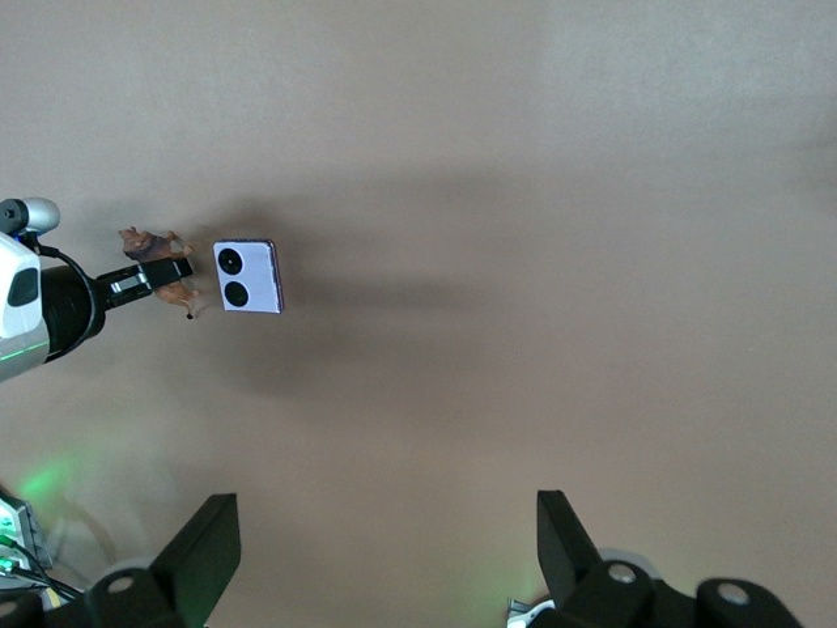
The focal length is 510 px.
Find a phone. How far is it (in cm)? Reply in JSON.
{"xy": [247, 276], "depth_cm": 57.9}
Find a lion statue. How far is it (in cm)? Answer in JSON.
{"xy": [154, 245], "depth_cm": 55.9}
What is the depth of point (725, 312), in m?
0.475
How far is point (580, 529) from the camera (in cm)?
12.4
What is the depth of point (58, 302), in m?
0.416
